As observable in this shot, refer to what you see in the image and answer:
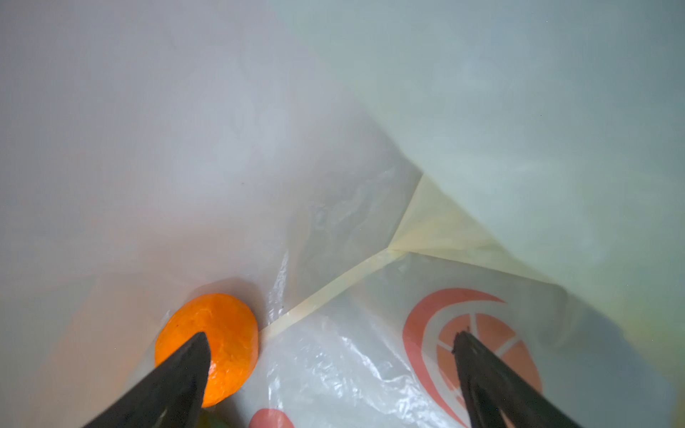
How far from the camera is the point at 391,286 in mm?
143

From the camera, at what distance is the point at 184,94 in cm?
23.0

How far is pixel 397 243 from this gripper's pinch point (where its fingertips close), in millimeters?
70

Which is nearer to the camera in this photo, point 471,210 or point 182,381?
point 182,381

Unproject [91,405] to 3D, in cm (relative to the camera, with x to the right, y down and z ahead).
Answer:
(-22.8, 17.4, 22.4)

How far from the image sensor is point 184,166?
0.22m

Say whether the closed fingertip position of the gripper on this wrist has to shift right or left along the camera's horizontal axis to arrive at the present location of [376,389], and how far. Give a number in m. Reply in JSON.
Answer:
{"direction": "right", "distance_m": 0.025}

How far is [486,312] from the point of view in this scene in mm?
124

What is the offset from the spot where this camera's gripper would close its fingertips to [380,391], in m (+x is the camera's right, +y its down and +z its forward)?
(0.027, 0.049, 0.043)

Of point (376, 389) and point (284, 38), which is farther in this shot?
point (284, 38)

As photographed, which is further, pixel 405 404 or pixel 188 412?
pixel 405 404

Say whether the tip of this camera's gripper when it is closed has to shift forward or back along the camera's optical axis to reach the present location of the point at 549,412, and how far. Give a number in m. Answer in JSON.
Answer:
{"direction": "back", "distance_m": 0.036}

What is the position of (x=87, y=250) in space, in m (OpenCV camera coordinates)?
(-0.265, 0.043, 0.256)

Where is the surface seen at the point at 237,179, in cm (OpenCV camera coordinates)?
(-7.9, -2.1, 19.4)

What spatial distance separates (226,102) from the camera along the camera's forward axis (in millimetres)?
209

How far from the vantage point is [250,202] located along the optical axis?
0.19m

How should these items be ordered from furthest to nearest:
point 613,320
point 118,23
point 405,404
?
1. point 118,23
2. point 405,404
3. point 613,320

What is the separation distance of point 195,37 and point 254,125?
0.12 metres

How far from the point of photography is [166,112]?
23.6 cm

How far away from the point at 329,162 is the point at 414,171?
5.6cm

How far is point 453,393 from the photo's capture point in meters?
0.12

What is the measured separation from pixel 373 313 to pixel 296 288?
0.176ft

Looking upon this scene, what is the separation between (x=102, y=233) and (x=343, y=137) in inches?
10.68

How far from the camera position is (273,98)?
7.51 inches

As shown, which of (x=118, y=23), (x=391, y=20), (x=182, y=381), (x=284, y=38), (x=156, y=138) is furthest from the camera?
(x=118, y=23)

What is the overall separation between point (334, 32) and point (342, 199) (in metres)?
0.12

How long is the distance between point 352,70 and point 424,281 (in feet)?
0.46
